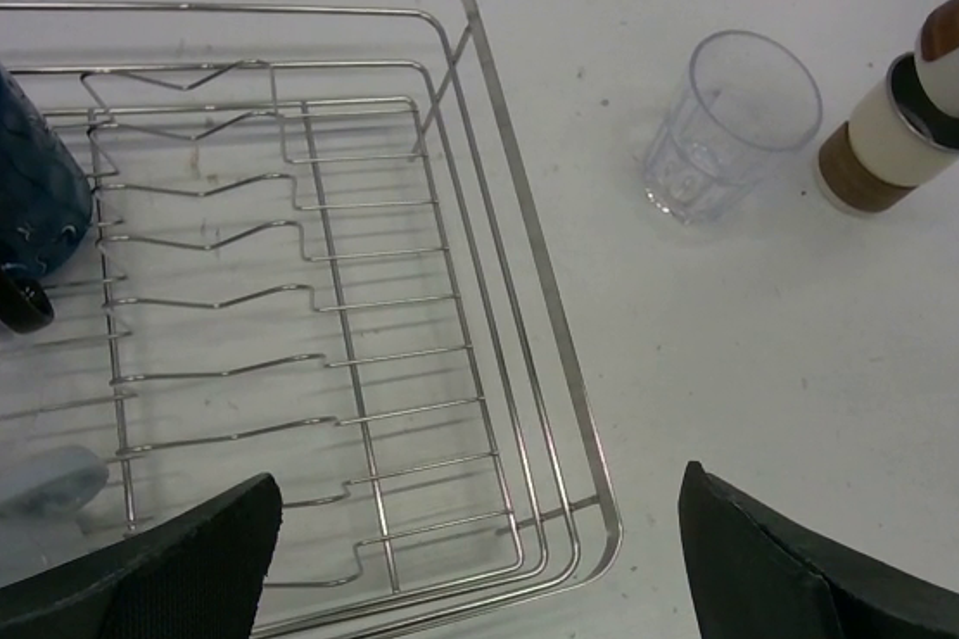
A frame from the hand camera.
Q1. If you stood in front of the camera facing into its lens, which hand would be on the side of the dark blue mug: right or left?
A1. right

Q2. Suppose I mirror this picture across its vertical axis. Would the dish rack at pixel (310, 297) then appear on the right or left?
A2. right

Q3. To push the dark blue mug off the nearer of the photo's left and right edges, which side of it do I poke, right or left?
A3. right

